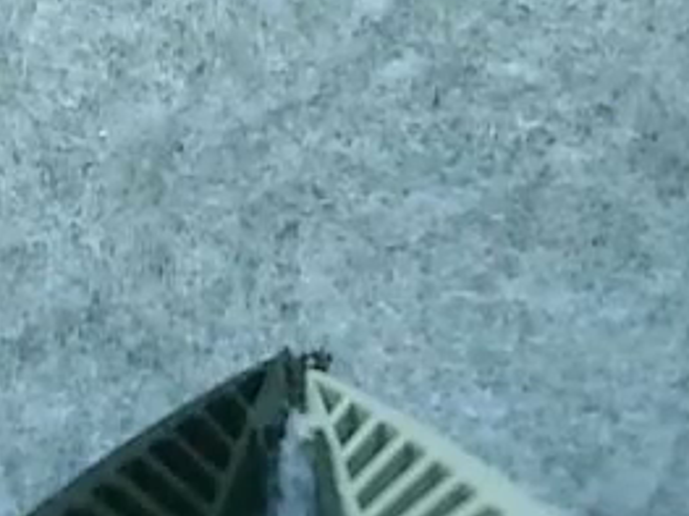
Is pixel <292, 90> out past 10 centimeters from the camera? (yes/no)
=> yes
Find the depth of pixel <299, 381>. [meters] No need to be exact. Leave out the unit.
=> 0.14
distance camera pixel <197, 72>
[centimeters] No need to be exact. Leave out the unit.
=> 15
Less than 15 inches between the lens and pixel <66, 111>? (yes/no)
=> yes
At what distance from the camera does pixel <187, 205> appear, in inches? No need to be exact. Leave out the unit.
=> 6
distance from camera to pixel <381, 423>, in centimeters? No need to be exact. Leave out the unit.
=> 12
